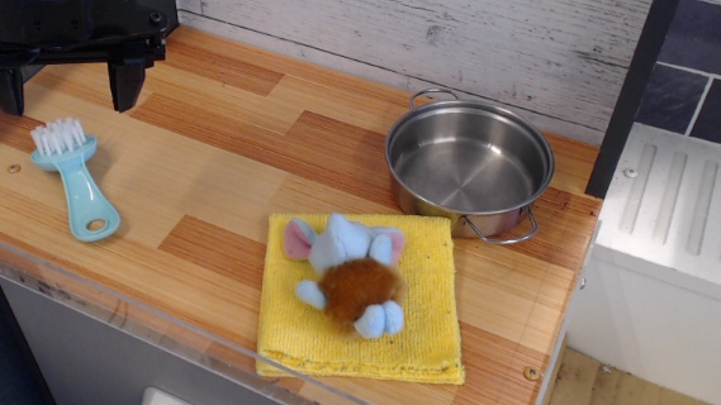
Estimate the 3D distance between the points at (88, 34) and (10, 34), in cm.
3.5
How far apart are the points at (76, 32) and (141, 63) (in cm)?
3.8
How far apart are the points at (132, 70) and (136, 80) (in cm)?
1.0
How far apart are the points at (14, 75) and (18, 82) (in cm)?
1.5
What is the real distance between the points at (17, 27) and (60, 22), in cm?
2.7
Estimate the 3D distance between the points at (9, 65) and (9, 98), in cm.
2.0
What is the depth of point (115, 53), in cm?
38.8
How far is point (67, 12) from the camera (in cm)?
34.5
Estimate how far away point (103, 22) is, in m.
0.373
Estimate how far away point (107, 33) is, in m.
0.371
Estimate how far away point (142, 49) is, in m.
0.387
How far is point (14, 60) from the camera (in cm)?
38.1
